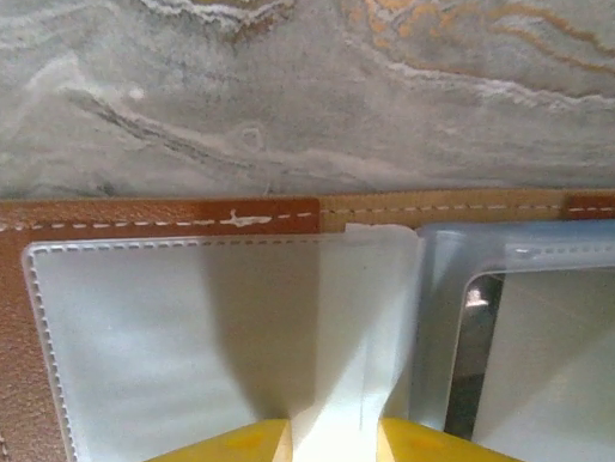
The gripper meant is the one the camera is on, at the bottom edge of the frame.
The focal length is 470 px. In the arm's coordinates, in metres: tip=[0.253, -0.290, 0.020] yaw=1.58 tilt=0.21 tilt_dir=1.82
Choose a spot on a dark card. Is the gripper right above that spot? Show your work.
Dark card: pixel (462, 375)
Where the gripper would land: (332, 442)
Gap right in the picture: about 0.025 m
Gap up in the picture: about 0.015 m
Picture right, in the arm's axes = (cos(yaw), sin(yaw)) = (cos(1.58), sin(1.58)) = (-0.009, 1.000)
Picture up, in the arm's axes = (-sin(yaw), cos(yaw)) = (-1.000, -0.009)
Move = gap right * picture right + gap up * picture up = 0.025 * (-0.009, 1.000) + 0.015 * (-1.000, -0.009) = (-0.015, 0.025) m
New position = tip + move = (0.253, -0.290) + (-0.015, 0.025) = (0.238, -0.265) m
Length of the move = sqrt((-0.015)^2 + 0.025^2) = 0.029 m
Lined up (within 0.02 m)? 0.029 >= 0.02, so no
